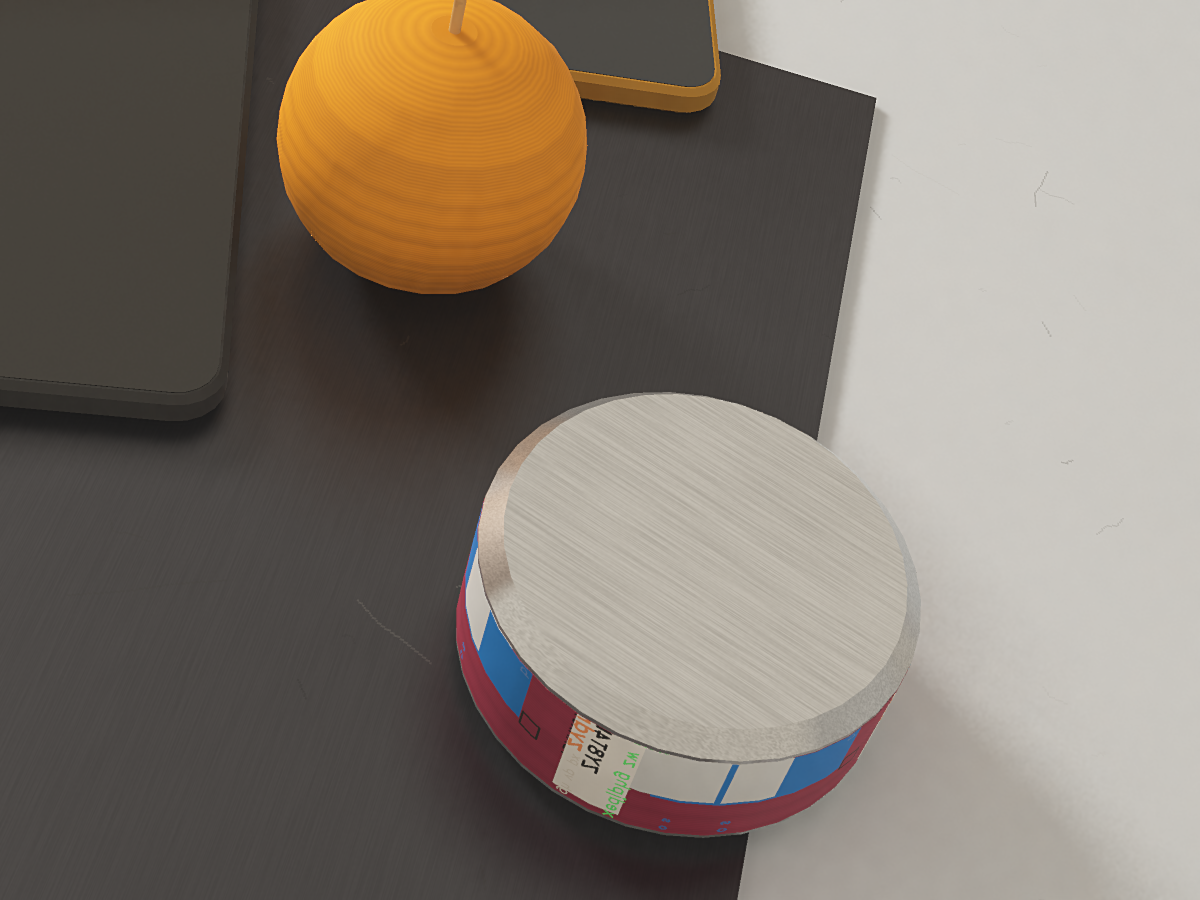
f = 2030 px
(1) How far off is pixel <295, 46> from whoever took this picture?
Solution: 497 mm
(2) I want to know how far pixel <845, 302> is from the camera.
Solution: 483 mm
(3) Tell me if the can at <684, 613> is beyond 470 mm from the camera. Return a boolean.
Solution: false
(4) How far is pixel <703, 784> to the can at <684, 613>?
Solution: 31 mm
